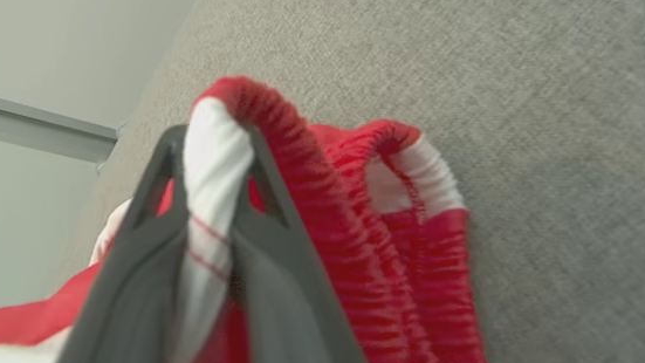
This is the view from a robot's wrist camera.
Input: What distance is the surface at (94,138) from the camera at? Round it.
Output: Roughly 30 inches.
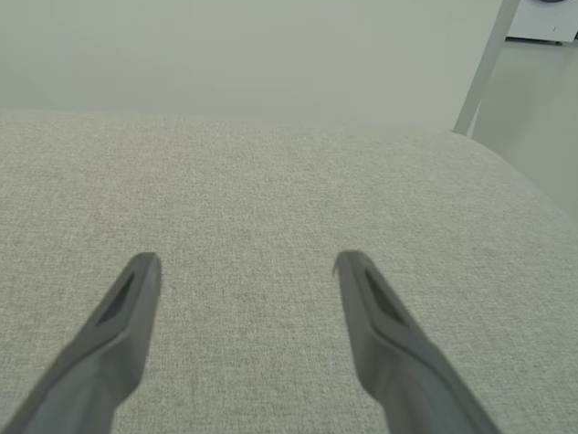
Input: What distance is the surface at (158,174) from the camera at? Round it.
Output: Roughly 12 inches.
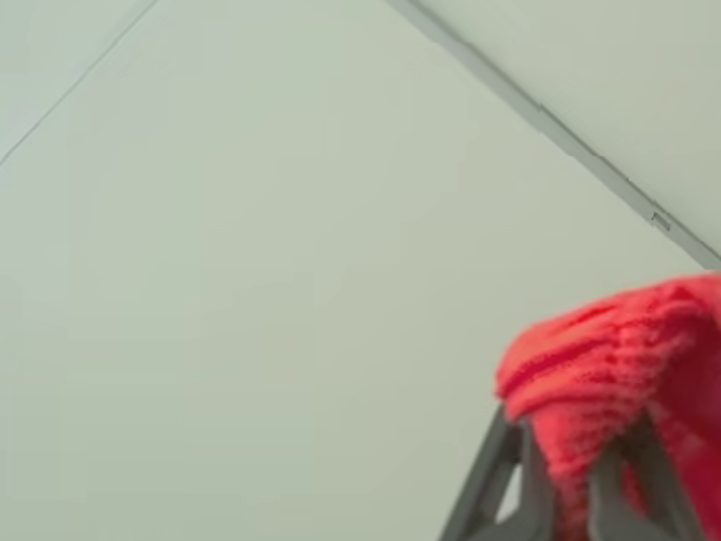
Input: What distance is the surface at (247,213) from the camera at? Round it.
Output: Roughly 42 inches.
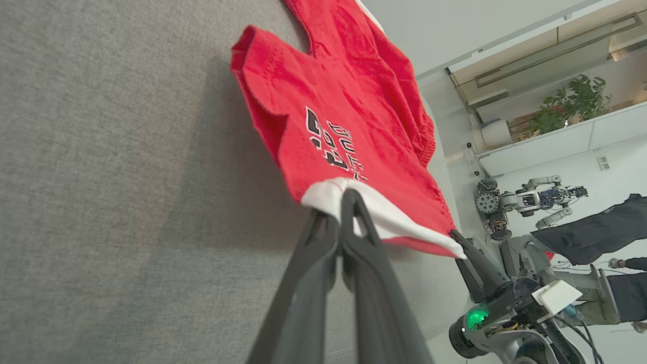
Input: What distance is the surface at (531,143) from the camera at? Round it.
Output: Roughly 112 inches.
